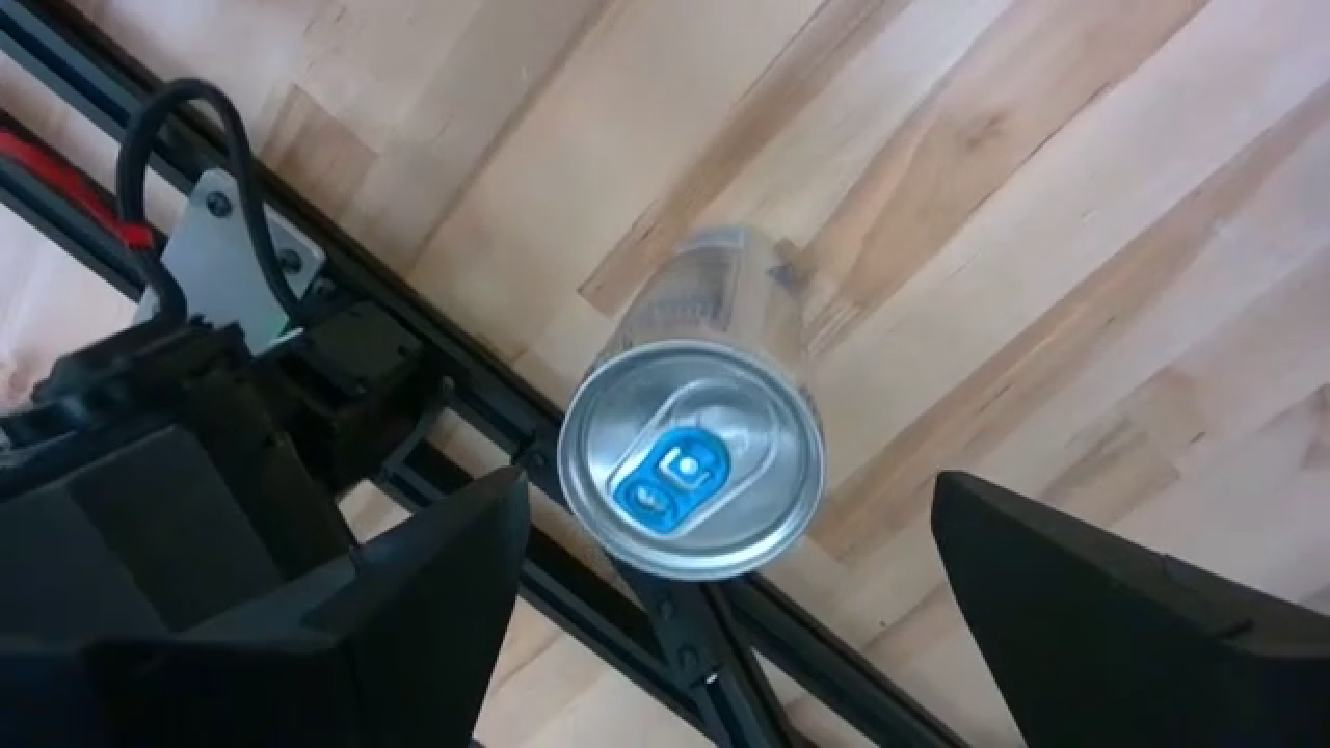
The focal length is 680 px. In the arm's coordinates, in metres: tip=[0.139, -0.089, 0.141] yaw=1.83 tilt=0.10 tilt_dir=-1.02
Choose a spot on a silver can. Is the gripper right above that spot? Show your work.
Silver can: at (690, 439)
Spot straight below the gripper: (734, 441)
Gap right in the picture ≈ -0.008 m
Gap up in the picture ≈ 0.000 m
Picture right, in the arm's axes = (cos(yaw), sin(yaw)) = (cos(1.83), sin(1.83)) = (-0.256, 0.967)
Picture up, in the arm's axes = (-sin(yaw), cos(yaw)) = (-0.967, -0.256)
Move = gap right × picture right + gap up × picture up = -0.008 × (-0.256, 0.967) + 0.000 × (-0.967, -0.256) = (0.002, -0.008) m
New position = tip + move = (0.139, -0.089) + (0.002, -0.008) = (0.141, -0.097) m
Distance to move = √(0.002² + (-0.008)²) = 0.008 m
Lined up (within 0.02 m)? 0.008 < 0.02, so yes
